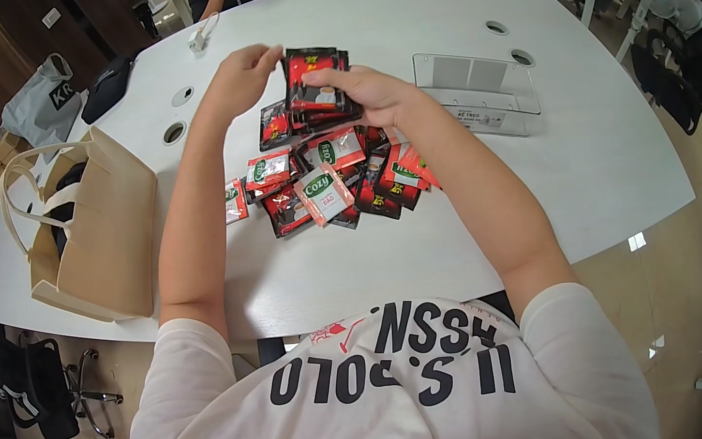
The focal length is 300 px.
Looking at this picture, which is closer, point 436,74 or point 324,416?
point 324,416

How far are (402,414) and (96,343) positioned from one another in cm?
182.1

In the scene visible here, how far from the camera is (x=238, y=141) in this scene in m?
0.502

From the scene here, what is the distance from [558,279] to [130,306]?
0.580 meters

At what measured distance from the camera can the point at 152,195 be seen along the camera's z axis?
47.6cm

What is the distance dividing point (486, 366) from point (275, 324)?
0.277 m

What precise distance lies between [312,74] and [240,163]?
230 mm

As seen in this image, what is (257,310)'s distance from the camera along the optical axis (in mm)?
391

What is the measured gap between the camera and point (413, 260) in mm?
400

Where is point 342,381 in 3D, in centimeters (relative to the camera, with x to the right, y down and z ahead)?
(-0.6, 15.9, 26.2)

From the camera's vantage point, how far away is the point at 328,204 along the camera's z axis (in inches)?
16.44

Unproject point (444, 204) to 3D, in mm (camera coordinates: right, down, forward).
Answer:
(136, -21, 416)

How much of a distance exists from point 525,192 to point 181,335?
0.419 meters

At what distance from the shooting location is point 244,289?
40.5 centimetres

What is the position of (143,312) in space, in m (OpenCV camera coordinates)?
(-0.338, 0.157, 0.383)

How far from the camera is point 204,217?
0.311m

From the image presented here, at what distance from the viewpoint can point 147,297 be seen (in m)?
0.394

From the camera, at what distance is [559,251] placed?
278mm

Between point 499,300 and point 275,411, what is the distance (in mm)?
330
